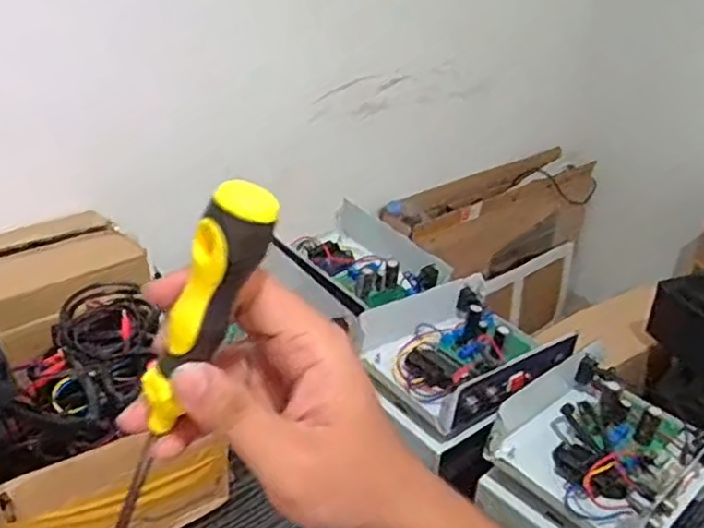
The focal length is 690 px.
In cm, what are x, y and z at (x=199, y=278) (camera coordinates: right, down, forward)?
(-6.0, 0.6, 27.1)

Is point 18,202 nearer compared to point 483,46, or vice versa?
point 18,202

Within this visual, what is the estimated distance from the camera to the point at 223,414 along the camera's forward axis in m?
0.278

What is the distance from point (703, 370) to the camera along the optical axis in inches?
34.53

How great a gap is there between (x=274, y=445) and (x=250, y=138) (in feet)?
4.600

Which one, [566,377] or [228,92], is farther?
[228,92]

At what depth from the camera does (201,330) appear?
0.280 metres

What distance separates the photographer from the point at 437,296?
0.811 m

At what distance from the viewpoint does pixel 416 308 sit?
80.5 cm

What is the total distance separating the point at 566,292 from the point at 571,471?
165.7 cm

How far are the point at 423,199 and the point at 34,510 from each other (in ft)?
4.471

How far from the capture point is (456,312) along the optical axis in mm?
835

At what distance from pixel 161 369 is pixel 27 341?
468 millimetres

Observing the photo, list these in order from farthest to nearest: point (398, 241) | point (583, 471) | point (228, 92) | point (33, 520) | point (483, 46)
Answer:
point (483, 46)
point (228, 92)
point (398, 241)
point (583, 471)
point (33, 520)

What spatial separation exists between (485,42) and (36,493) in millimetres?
1496

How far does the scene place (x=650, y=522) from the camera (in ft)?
1.861

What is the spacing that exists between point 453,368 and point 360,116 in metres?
0.959

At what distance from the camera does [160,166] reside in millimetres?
1632

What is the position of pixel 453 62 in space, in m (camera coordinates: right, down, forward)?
(0.263, -0.523, 1.799)

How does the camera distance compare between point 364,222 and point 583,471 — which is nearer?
point 583,471

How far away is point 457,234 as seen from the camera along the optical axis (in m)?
1.884

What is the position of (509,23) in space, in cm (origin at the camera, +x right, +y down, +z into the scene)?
(36.3, -55.4, 160.0)

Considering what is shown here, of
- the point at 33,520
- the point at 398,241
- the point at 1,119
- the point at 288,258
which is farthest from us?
the point at 1,119
